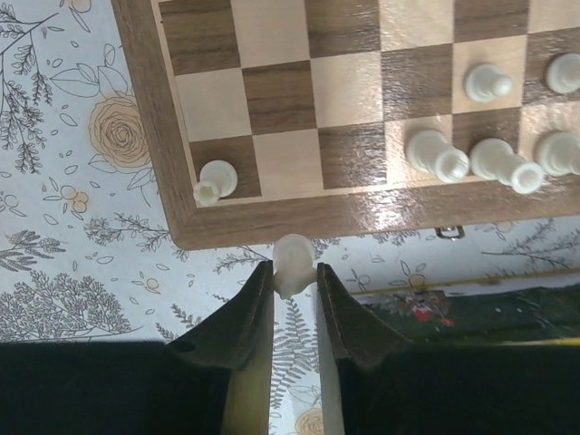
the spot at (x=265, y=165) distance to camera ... 18.9 cm
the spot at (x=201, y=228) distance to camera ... 20.3 cm
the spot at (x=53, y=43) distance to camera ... 20.1 cm
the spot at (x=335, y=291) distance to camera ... 10.9 cm
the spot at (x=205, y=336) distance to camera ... 7.9 cm
